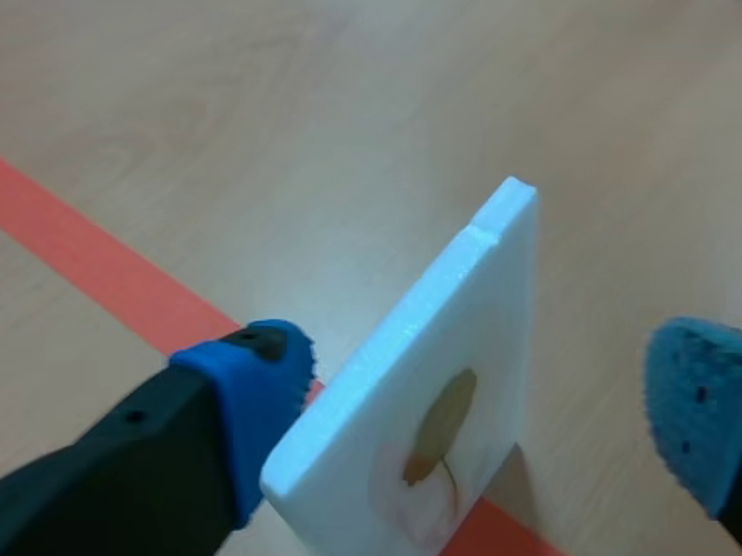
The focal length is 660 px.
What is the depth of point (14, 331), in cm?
17.8
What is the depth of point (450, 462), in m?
0.120
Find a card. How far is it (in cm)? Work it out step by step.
Position in the image: (422, 424)
Endpoints: (317, 555), (532, 268)
Size in pixels = √((532 - 317)² + (555 - 268)²) = 359 px
Actual size ≈ 5.4 cm
Depth = focal length · actual size / size in pixels = 660 · 5.4 / 359 = 9.9 cm
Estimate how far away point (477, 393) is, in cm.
11.4
